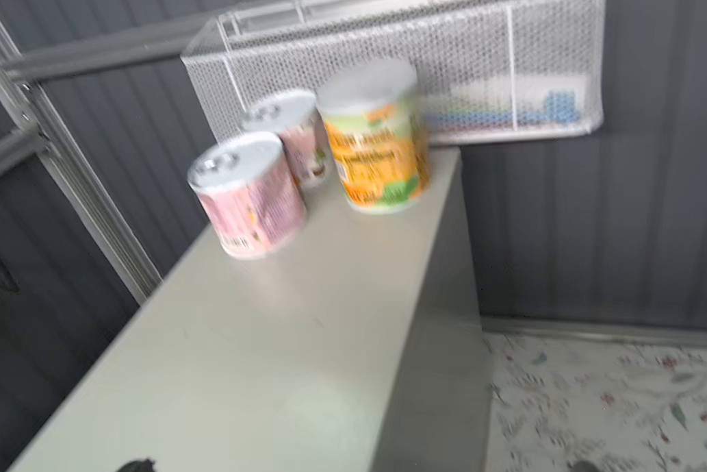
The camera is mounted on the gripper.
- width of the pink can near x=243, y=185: 6.7 cm
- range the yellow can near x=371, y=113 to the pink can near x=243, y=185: 10.1 cm
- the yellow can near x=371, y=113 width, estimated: 6.9 cm
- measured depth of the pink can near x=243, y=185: 32.6 cm
